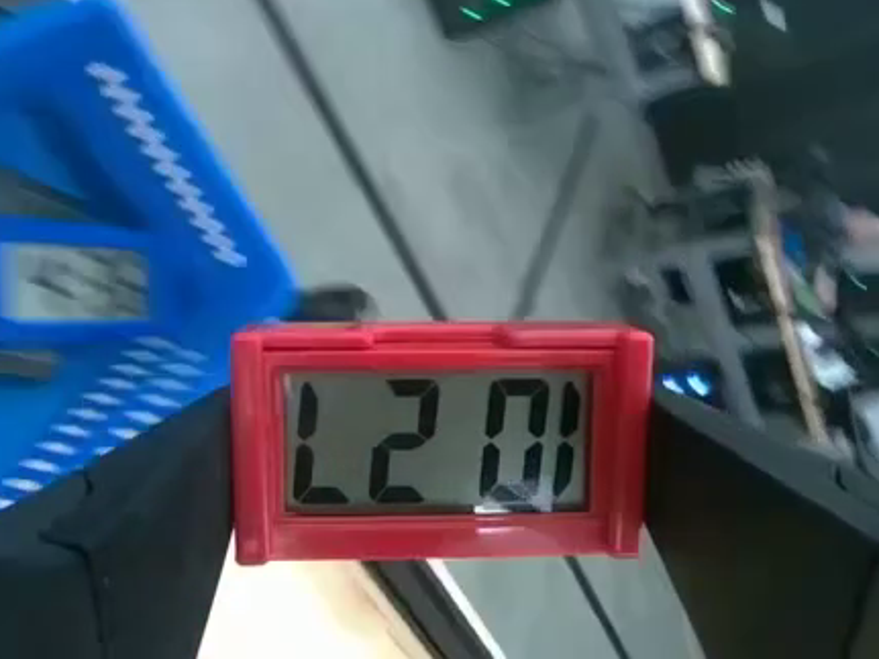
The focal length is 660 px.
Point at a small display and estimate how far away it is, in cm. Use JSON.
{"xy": [455, 441], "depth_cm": 9.1}
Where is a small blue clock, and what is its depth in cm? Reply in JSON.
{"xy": [62, 280], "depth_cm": 20.8}
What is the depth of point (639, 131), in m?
3.718
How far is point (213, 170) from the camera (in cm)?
22.3
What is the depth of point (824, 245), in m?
3.074
